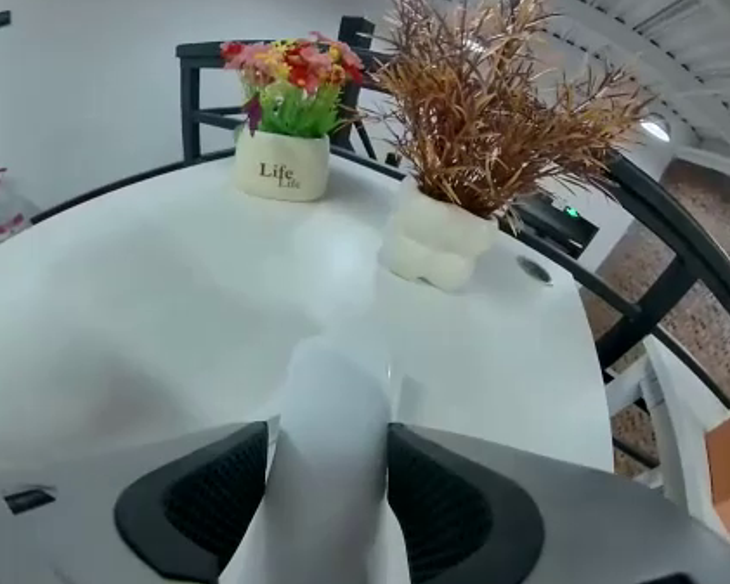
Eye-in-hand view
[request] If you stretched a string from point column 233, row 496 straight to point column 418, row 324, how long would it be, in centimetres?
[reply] about 20 centimetres
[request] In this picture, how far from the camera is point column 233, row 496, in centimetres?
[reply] about 7 centimetres
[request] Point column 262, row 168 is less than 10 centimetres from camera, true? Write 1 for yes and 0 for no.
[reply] 0
